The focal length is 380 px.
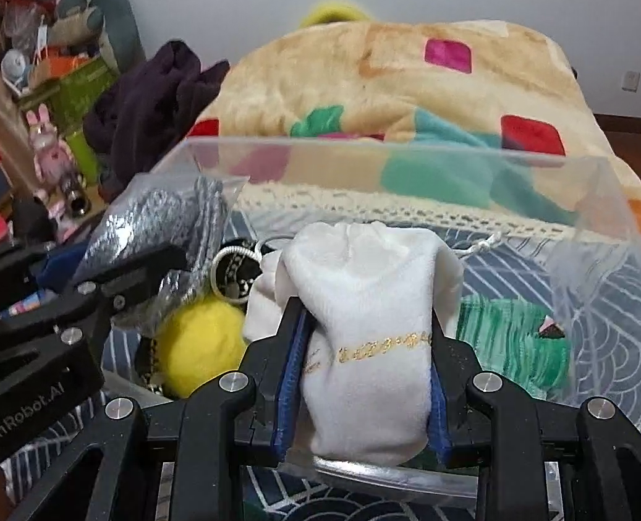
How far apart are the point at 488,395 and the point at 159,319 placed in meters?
0.128

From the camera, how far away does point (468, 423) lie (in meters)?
0.070

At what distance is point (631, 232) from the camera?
116 mm

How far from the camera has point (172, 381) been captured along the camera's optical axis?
0.503ft

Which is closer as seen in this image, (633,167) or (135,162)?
(135,162)

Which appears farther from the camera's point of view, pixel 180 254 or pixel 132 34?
pixel 132 34

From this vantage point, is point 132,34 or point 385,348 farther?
point 132,34

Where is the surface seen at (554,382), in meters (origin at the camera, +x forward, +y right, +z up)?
(0.125, 0.090, -0.051)

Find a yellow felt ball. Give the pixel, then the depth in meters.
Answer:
(199,343), 0.148 meters

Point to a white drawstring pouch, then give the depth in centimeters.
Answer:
[366,321], 9.4 centimeters

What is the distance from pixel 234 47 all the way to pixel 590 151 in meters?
1.452

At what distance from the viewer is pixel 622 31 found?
0.951 meters

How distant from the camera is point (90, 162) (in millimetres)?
881

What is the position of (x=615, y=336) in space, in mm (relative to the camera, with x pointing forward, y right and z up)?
(120, 119, -35)

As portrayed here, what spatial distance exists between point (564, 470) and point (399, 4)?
4.866 feet

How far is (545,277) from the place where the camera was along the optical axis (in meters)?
0.199

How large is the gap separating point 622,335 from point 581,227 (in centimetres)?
8.3

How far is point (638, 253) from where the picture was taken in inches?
4.30

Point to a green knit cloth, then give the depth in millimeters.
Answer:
[509, 346], 130 millimeters

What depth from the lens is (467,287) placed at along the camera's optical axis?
0.207 meters
